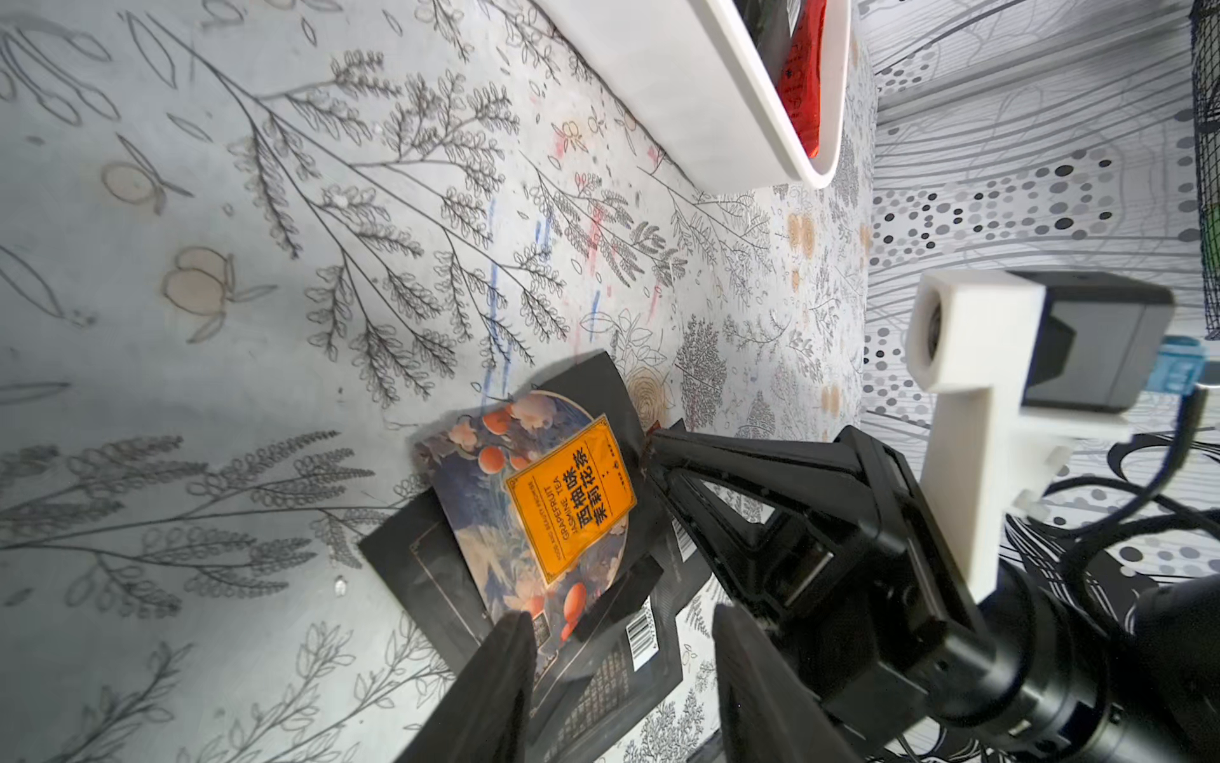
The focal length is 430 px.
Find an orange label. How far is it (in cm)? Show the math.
Position in the image: (567, 503)
Edge pixels: (545, 456), (601, 538)
Apparent span = √((601 − 545)² + (538 − 456)²) = 99 px
Actual span ≈ 3.7 cm
Distance = focal length × actual span / apparent span = 430 × 3.7 / 99 = 16.1 cm
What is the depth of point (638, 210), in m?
0.206
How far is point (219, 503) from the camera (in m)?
0.094
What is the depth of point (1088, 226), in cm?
53.4
